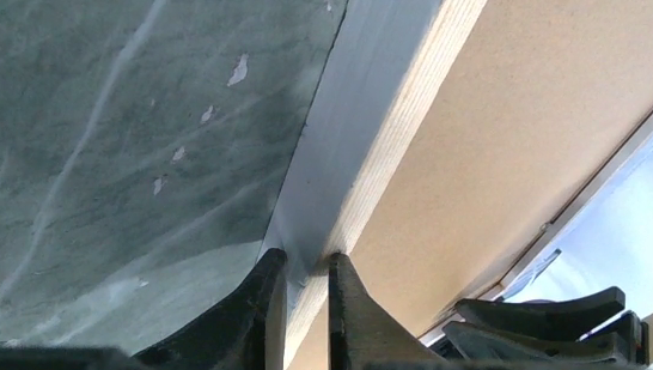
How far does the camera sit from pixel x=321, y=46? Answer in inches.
4 in
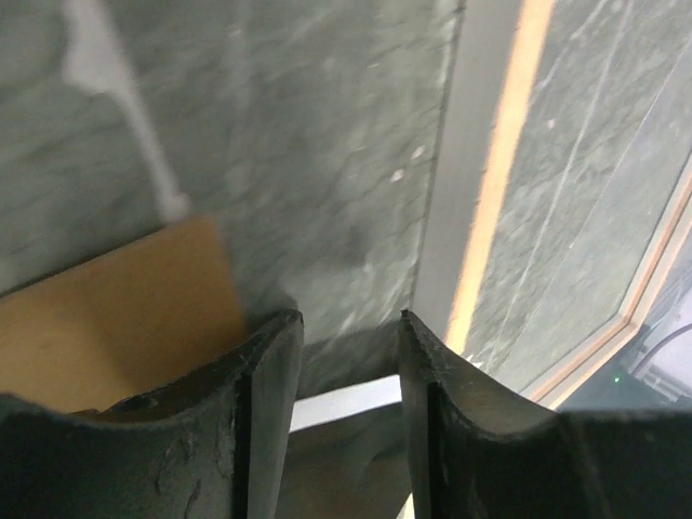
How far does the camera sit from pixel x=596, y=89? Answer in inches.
8 in
